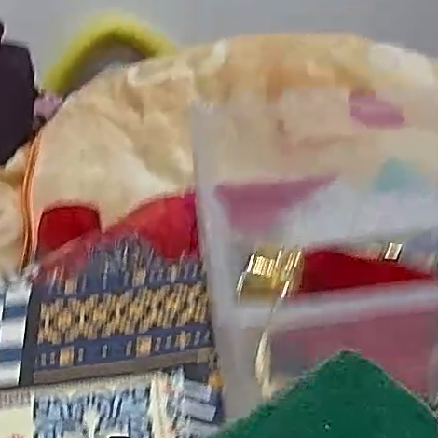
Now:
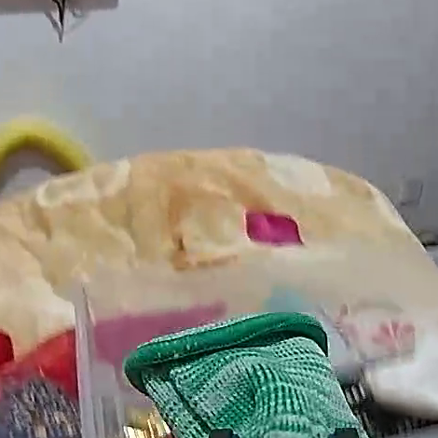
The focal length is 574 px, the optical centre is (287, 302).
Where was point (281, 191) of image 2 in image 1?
[386, 78]
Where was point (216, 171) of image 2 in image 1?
[319, 54]
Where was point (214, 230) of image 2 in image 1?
[316, 112]
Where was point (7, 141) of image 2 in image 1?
[94, 35]
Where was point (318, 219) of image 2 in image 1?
[423, 107]
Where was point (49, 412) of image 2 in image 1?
[144, 272]
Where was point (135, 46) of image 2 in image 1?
out of view
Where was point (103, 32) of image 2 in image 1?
out of view
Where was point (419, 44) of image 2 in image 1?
out of view
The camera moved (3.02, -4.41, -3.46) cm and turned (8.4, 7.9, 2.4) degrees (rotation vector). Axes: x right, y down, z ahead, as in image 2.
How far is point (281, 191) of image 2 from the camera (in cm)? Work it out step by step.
Same point in image 1: (386, 78)
Lens distortion: too large to triangulate
Depth ≈ 89.6 cm
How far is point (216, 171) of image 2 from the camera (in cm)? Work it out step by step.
Same point in image 1: (319, 54)
Lens distortion: too large to triangulate
Depth ≈ 87.5 cm
